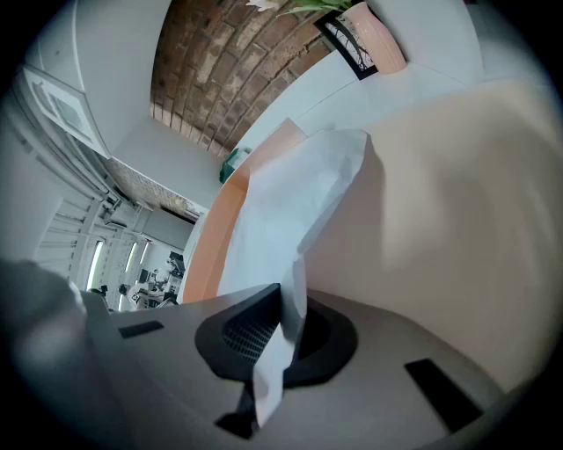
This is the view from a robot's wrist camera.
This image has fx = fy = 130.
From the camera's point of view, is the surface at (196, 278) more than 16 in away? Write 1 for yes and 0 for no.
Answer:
0
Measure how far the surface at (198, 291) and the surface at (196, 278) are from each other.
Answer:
~2.5 cm
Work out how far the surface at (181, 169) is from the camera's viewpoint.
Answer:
~43.1 cm
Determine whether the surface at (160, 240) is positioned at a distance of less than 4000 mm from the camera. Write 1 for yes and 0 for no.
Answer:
1
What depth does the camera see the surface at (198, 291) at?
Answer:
~20.3 cm
